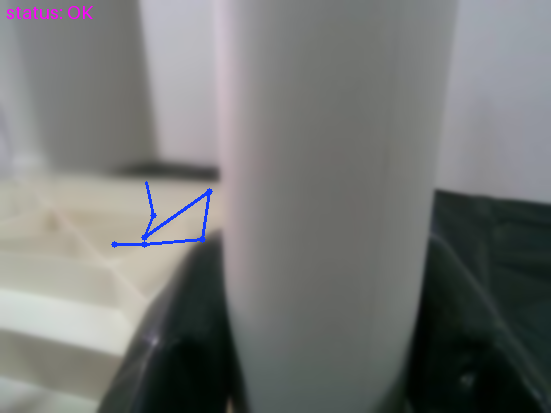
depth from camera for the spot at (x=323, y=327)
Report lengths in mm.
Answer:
About 56 millimetres.
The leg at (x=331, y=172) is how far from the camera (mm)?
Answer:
About 53 millimetres.
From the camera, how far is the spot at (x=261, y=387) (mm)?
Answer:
About 60 millimetres.
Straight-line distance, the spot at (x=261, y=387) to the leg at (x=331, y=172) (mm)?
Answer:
About 39 millimetres.
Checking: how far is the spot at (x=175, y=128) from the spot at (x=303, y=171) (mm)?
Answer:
About 817 millimetres.
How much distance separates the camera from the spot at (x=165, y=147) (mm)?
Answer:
About 840 millimetres.
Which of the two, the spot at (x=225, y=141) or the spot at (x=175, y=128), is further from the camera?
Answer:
The spot at (x=175, y=128).
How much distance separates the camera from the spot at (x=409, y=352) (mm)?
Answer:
About 61 millimetres.
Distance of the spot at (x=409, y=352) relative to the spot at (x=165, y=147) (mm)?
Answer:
About 848 millimetres.
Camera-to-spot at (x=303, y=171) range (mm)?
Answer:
About 53 millimetres.
